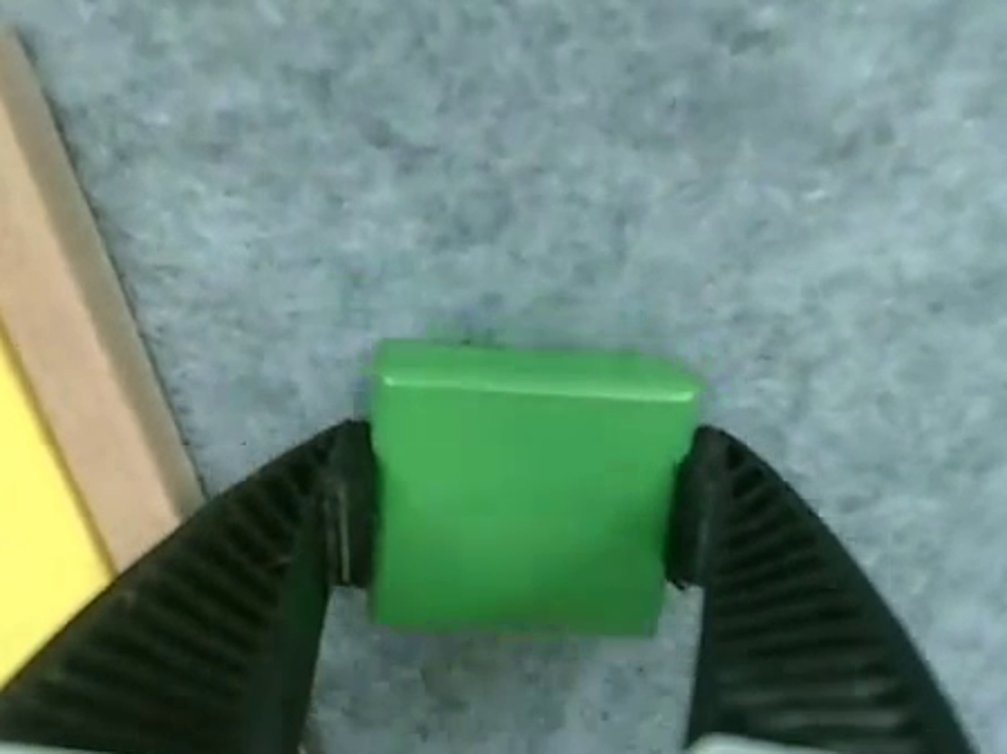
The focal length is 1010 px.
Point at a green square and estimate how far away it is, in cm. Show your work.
Pixel: (526, 466)
Edge pixels: (378, 483), (671, 501)
Size in pixels = √((671 - 378)² + (501 - 483)²) = 294 px
Physical size ≈ 3.3 cm
Depth = focal length × physical size / size in pixels = 1010 × 3.3 / 294 = 11.3 cm
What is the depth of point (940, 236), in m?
0.110
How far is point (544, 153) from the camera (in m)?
0.106
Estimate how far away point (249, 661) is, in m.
0.088
